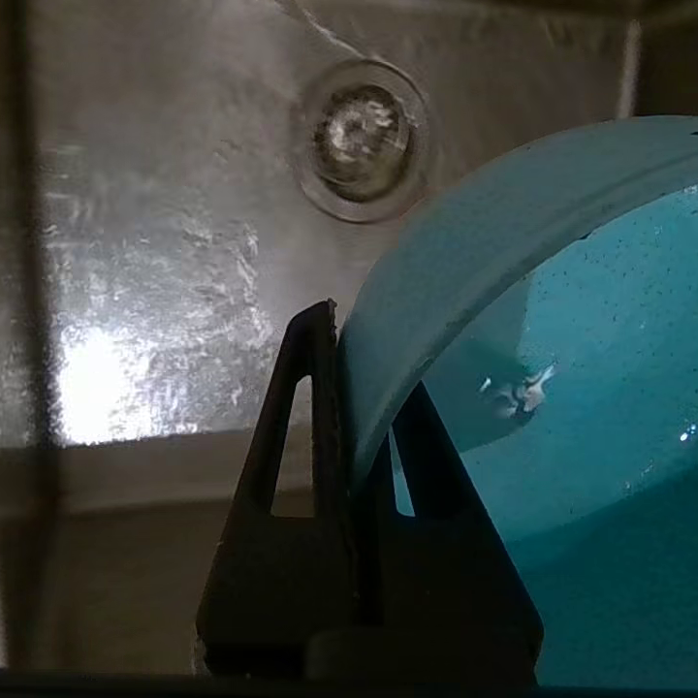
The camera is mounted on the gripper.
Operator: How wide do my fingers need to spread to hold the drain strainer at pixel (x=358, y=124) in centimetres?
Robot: approximately 10.7 cm
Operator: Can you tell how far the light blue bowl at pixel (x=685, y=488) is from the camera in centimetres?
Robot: approximately 16.2 cm
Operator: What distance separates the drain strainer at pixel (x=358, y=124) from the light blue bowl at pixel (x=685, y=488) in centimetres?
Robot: approximately 37.8 cm
